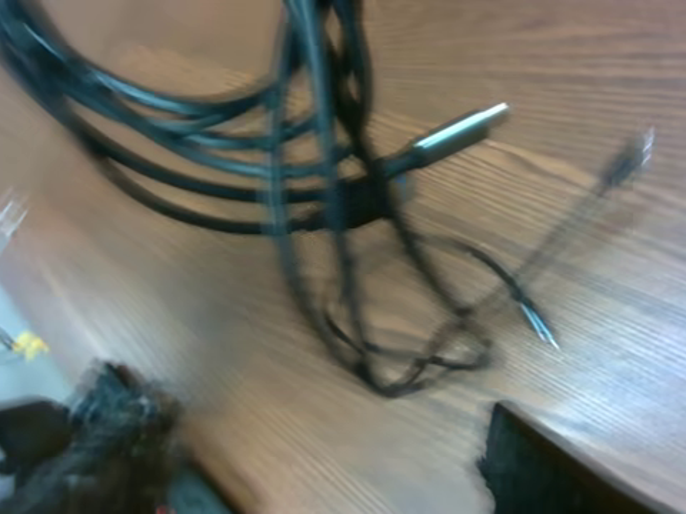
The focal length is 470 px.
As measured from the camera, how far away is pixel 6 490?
0.901 feet

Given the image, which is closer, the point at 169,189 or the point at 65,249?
the point at 169,189

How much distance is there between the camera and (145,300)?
20.39 inches

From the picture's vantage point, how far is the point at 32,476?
0.28 meters

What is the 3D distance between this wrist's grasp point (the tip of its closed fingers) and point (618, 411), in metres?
0.26

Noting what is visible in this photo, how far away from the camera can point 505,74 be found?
1.306 feet

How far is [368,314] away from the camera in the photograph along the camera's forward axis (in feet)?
1.26

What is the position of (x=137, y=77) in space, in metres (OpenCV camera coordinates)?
(-0.308, -0.270, 0.686)

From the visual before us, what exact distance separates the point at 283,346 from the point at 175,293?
0.528 feet

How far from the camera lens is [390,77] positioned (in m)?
0.46

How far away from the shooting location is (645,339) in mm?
292

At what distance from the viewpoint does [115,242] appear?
0.58m

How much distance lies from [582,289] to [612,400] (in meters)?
0.07

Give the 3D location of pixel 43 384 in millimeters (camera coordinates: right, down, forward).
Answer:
(-367, 157, 557)

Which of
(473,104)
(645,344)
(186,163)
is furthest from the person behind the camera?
(186,163)

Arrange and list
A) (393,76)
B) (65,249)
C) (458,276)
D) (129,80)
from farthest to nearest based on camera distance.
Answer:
(129,80)
(65,249)
(393,76)
(458,276)

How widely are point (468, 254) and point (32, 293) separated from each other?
0.60m

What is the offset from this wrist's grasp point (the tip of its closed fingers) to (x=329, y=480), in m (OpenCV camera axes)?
(-0.008, 0.137, 0.260)

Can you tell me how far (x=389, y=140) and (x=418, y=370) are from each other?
0.691 feet

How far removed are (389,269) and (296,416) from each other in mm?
145

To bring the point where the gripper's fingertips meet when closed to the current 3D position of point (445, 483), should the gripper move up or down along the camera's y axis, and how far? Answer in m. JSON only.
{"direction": "down", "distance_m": 0.120}

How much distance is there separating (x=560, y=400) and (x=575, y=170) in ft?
0.55

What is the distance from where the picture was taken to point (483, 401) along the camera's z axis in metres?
0.32

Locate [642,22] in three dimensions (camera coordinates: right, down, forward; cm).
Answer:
(23.1, -18.1, 35.8)

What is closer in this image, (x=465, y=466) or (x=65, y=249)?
(x=465, y=466)

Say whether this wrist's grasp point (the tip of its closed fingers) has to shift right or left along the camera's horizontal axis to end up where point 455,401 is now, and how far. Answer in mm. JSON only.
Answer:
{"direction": "right", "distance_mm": 82}

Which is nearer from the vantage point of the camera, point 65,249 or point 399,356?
point 399,356
